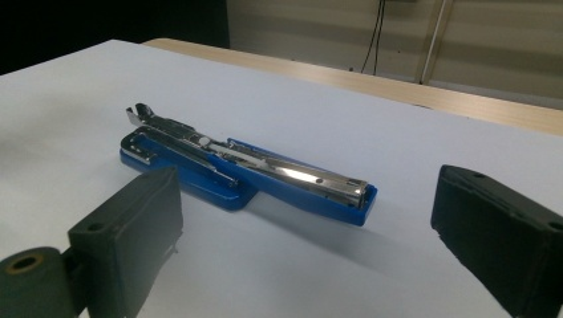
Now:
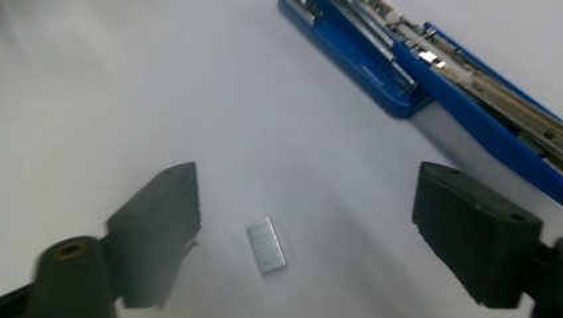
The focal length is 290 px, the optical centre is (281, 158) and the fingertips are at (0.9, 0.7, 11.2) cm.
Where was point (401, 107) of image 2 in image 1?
[234, 201]
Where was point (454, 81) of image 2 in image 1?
[254, 167]
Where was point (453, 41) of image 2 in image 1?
[248, 145]
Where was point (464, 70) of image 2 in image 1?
[259, 159]
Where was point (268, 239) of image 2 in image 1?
out of view
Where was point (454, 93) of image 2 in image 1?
[257, 175]
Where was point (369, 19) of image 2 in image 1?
[188, 147]
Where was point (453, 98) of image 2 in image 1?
[259, 179]
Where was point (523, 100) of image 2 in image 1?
[298, 165]
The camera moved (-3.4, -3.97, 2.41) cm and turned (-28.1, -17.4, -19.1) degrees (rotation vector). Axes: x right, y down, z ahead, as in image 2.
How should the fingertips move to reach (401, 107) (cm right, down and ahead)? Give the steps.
Same point in image 1: (234, 201)
Lens distortion: small
Without the rotation = (234, 201) rotated by (28.1, 17.4, 19.1) degrees = (336, 52)
Parallax in x = 336 - 401 = -65 px
Pixels from centre = 336 - 281 = 55 px
Depth = (focal length * move right - pixels from centre * move ahead) / parallax = (290 * (-3.4) - 55 * 2.41) / (-65) = (-986 - 132.55) / (-65) = -1118.55 / (-65) = 17.2 cm
Right of the camera = (x - centre x) * depth / focal length = (401 - 281) * 17.2 / 290 = 7.1 cm
Down from the camera = (y - centre y) * depth / focal length = (107 - 158) * 17.2 / 290 = -3.0 cm
Offset = (right, down, depth) - fingertips = (7.1, -3.0, 17.2) - (0.9, 0.7, 11.2) = (6.2, -3.7, 6.0) cm
Would the fingertips close on that exact spot? no
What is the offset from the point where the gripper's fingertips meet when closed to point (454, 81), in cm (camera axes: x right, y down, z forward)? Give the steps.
Same point in image 1: (254, 167)
Lens distortion: small
Without the rotation = (254, 167) rotated by (28.1, 17.4, 19.1) degrees = (370, 20)
Parallax in x = 370 - 454 = -84 px
Pixels from centre = 370 - 281 = 89 px
Depth = (focal length * move right - pixels from centre * move ahead) / parallax = (290 * (-3.4) - 89 * 2.41) / (-84) = (-986 - 214.49) / (-84) = -1200.49 / (-84) = 14.3 cm
Right of the camera ~ 8.7 cm
Down from the camera ~ -3.8 cm
Offset = (right, down, depth) - fingertips = (8.7, -3.8, 14.3) - (0.9, 0.7, 11.2) = (7.8, -4.5, 3.1) cm
Would the fingertips close on that exact spot? no
